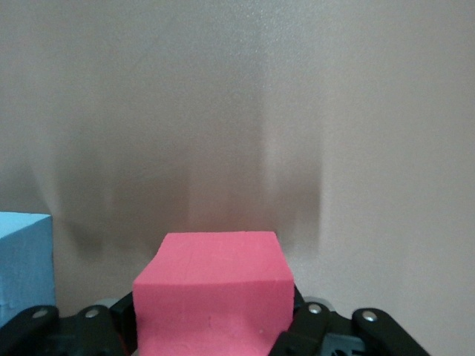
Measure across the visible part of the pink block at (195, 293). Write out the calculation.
True span ≈ 6.1 cm
Edge pixels: (133, 293), (293, 293)
Apparent span = 293 − 133 = 160 px
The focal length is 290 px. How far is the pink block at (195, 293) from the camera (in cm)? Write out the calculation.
Distance from the camera = focal length × true span ÷ apparent span = 290 × 6.1 ÷ 160 = 11.1 cm
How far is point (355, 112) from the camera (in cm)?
15.6
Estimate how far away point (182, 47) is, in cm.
14.8
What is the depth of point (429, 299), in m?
0.174
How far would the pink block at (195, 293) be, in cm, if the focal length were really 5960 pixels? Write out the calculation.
Distance from the camera = focal length × true span ÷ apparent span = 5960 × 6.1 ÷ 160 = 227.2 cm
